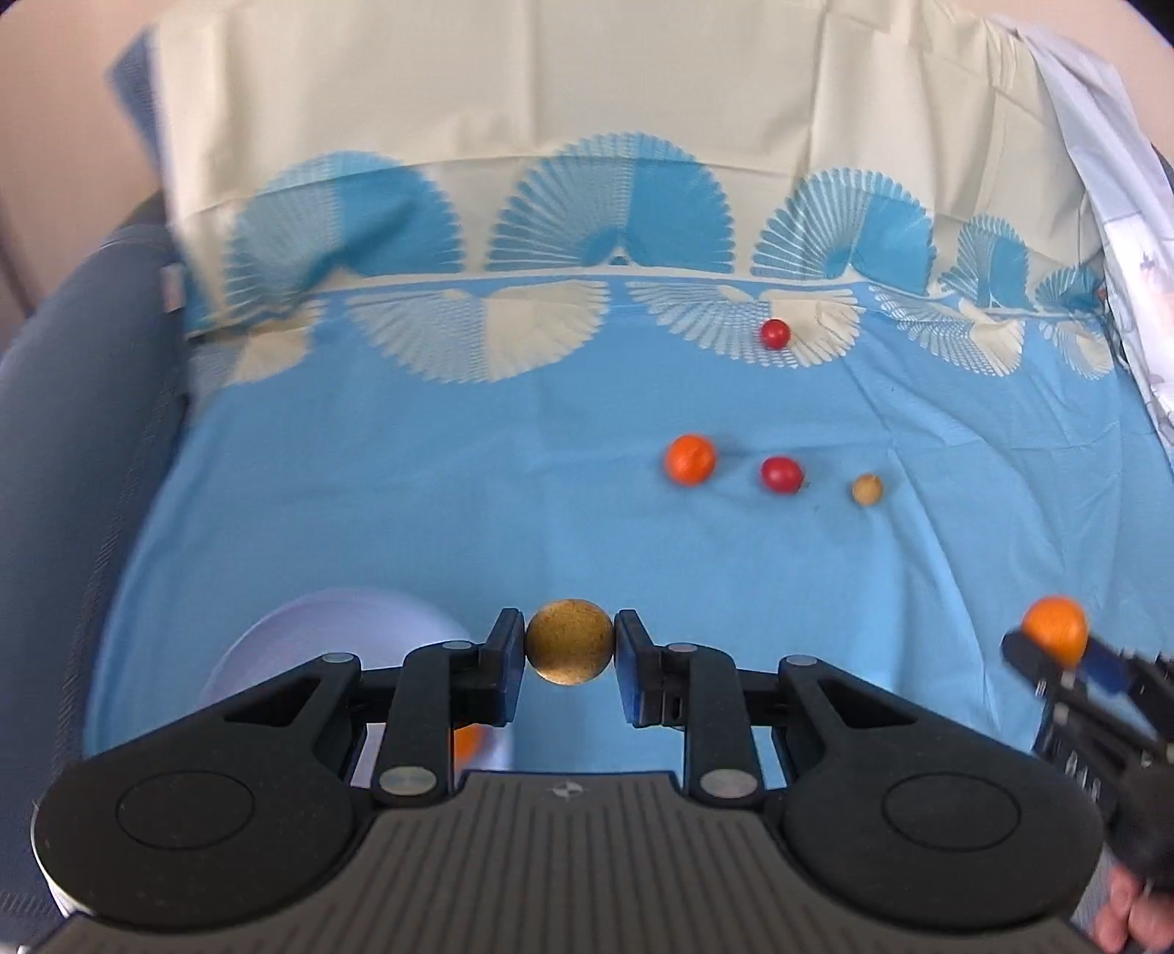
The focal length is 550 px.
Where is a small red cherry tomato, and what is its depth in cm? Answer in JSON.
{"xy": [776, 335], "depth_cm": 49.1}
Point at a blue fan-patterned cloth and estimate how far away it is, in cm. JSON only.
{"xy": [412, 478], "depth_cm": 40.6}
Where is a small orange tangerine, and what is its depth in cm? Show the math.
Position in the image: (690, 459)
Opposite edges: (684, 486), (696, 435)
Size in the image = sqrt((696 - 684)^2 + (486 - 435)^2) = 52 px
True size ≈ 3.9 cm
Distance from the camera = focal length * true size / size in the image = 550 * 3.9 / 52 = 41.2 cm
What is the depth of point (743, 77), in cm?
42.3
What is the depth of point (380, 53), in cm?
36.1
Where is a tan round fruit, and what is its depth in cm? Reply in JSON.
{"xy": [866, 489], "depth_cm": 39.0}
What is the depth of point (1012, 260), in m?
0.58
